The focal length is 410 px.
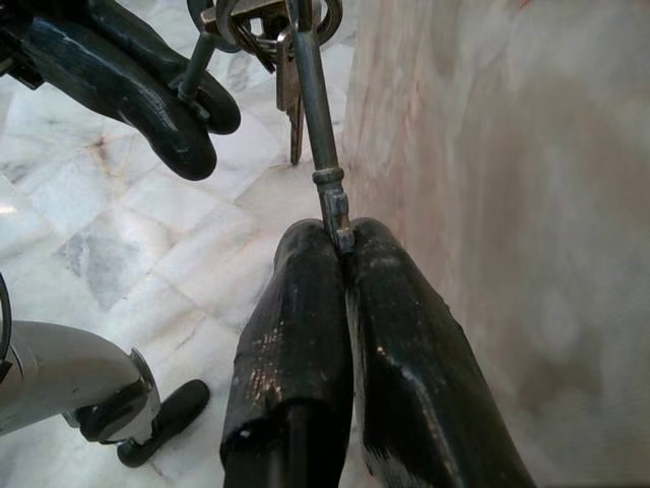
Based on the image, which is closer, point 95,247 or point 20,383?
point 20,383

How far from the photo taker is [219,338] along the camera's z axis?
0.900 metres

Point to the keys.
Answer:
[287,71]

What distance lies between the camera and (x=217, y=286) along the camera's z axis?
975 mm

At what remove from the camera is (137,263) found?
1.015 meters

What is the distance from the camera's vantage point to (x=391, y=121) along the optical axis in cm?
32.4

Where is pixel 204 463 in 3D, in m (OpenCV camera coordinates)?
(-0.223, 0.416, 0.757)

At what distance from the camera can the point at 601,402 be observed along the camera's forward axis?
4.23 inches

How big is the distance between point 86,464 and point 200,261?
0.465 meters

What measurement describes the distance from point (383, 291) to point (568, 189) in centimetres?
8.3

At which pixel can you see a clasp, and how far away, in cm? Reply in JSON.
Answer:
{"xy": [327, 193], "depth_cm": 8.8}

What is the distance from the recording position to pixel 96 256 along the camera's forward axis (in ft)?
3.378

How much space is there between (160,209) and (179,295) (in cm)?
27.9

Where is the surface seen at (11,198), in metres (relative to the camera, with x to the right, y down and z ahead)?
(-0.881, -0.116, 1.146)

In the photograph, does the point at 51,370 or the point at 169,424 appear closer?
the point at 51,370

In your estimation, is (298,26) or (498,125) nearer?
(298,26)

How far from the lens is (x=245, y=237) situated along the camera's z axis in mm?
1055

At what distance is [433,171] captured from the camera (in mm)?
231

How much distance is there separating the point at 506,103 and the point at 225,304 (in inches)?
34.43
